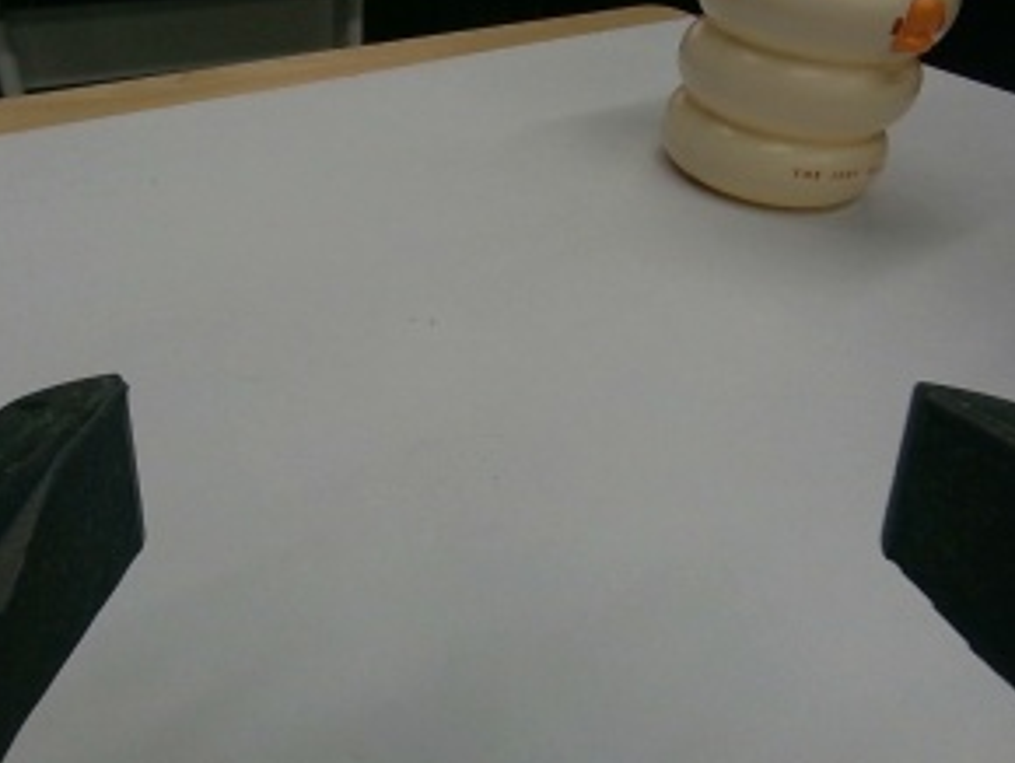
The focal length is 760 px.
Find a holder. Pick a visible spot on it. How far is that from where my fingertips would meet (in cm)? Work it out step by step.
Where the fingertips would meet: at (503, 411), depth ≈ 11.2 cm
Holder: at (803, 82), depth ≈ 30.1 cm
Forward = object depth - fingertip depth = 30.1 - 11.2 = 18.9 cm
Right of the fingertips ≈ 13.8 cm
Down from the fingertips ≈ -12.1 cm
Total distance = sqrt(forward^2 + right^2 + down^2) = sqrt(18.9^2 + 13.8^2 + (-12.1)^2) = 26.3 cm
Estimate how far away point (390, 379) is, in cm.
23.7
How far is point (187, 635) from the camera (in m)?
0.166
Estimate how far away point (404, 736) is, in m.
0.153
